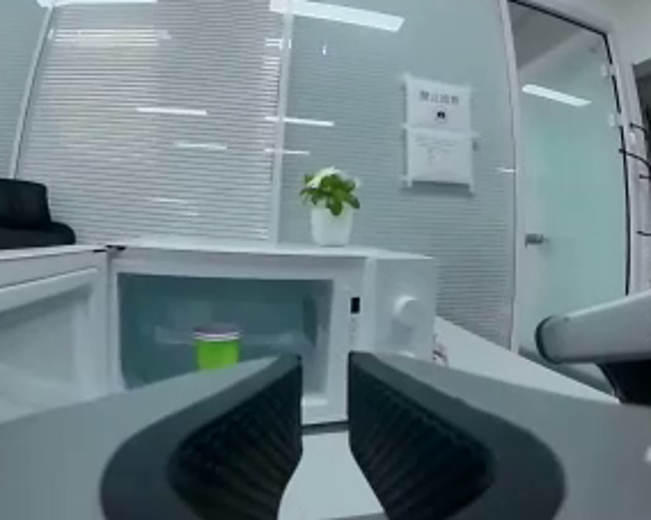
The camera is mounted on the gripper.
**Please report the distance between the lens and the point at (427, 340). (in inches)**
about 18.8 in

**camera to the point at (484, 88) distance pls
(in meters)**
about 1.407 m

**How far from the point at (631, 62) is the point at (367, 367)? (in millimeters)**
about 2784 mm

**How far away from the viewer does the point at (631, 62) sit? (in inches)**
about 61.4 in

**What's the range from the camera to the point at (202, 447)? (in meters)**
about 0.074 m

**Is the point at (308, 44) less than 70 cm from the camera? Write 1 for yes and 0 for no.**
0

